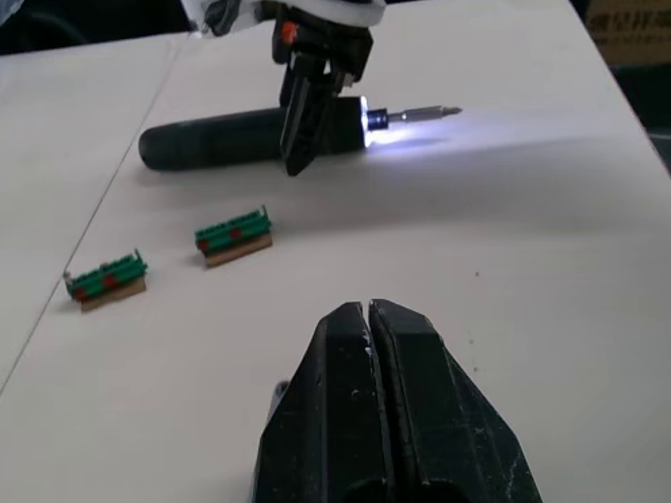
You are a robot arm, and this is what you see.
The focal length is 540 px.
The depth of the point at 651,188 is 32.9 cm.
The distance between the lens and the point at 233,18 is 29.3 cm.
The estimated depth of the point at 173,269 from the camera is 32.1 cm.
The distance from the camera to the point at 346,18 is 28.2 cm.
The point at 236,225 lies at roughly 31.7 cm from the camera.
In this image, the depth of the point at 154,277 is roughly 31.9 cm.
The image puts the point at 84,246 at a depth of 34.5 cm.
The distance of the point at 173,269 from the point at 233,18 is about 14.9 cm.
